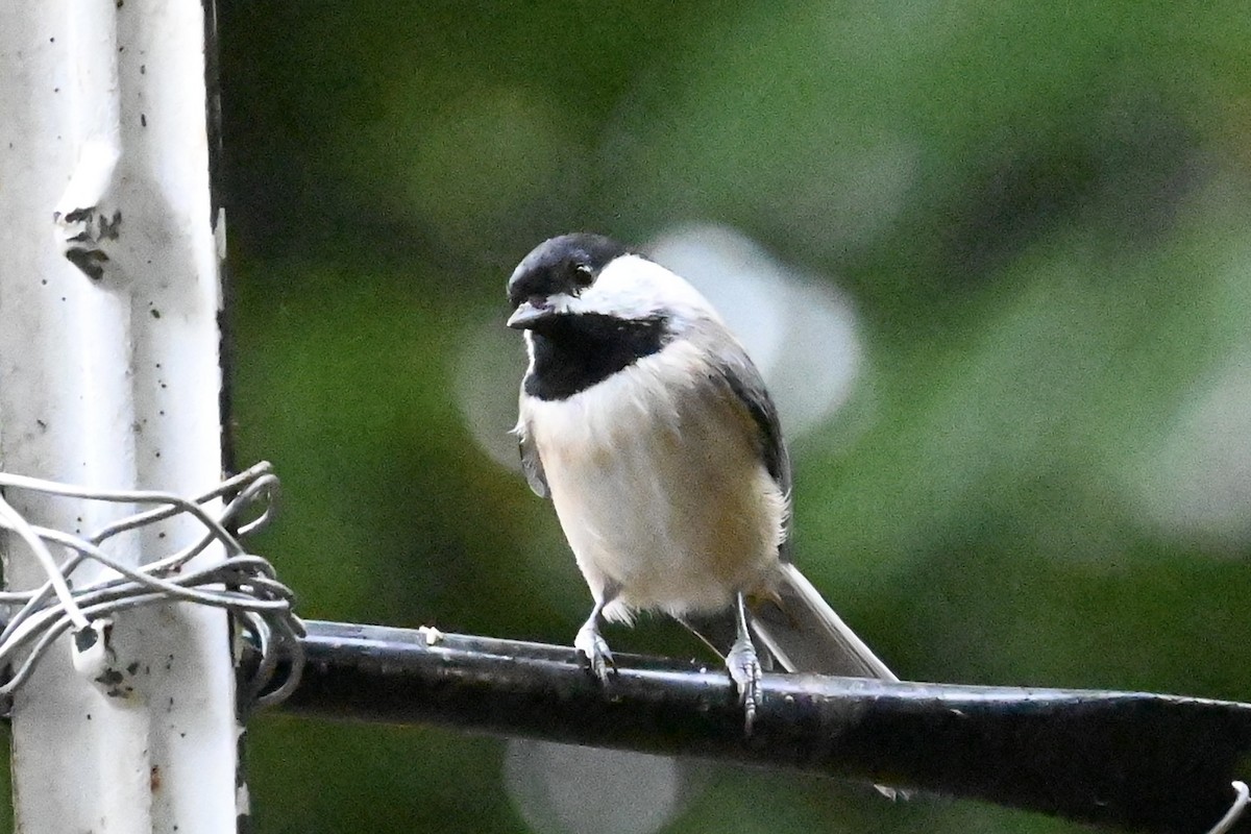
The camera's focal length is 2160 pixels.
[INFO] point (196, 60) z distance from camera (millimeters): 266
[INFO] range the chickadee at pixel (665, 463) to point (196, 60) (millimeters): 157
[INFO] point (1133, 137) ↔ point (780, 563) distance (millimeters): 111
